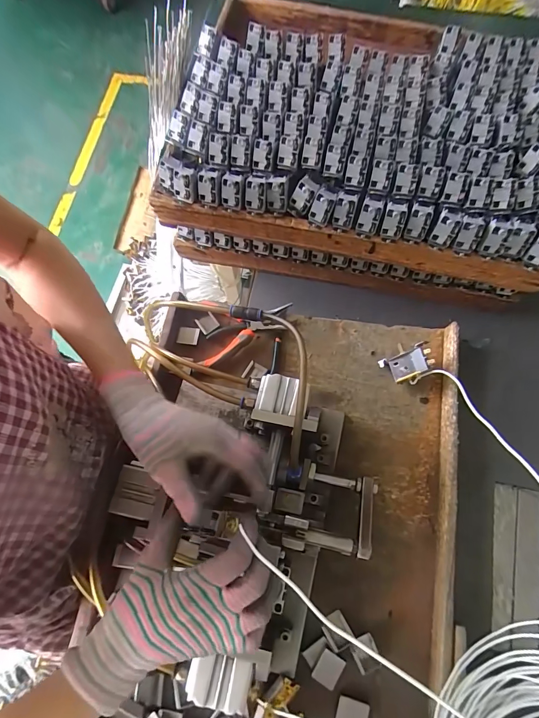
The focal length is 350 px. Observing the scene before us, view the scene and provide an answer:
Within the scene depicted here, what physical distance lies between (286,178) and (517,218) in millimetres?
266

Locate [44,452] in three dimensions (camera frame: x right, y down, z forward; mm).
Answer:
(-171, 75, 267)

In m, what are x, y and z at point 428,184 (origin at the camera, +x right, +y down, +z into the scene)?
(0.184, -0.194, 0.424)

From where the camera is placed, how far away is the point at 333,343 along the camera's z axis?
0.499 metres

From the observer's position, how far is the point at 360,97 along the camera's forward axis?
48.1 cm

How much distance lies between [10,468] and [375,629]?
383mm

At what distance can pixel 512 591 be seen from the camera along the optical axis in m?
0.381

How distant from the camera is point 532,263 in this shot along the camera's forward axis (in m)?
0.401

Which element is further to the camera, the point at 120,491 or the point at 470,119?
the point at 470,119

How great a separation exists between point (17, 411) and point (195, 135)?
382mm

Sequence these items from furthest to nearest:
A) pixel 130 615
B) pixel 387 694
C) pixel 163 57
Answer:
pixel 163 57
pixel 387 694
pixel 130 615

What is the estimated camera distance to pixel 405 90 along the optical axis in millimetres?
487

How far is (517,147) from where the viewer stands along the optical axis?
454 mm

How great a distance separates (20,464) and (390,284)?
474mm

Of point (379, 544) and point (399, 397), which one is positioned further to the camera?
point (399, 397)

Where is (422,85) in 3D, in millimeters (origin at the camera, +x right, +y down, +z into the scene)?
(194, -338, 481)

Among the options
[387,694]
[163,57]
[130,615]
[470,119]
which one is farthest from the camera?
[163,57]

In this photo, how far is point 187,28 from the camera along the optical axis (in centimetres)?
68.9

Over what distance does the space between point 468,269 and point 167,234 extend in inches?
43.67

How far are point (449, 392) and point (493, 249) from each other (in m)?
0.169

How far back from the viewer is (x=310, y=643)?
13.80 inches

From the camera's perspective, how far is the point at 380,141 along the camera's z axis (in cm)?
45.2

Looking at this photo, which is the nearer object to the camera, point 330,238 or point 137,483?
point 137,483
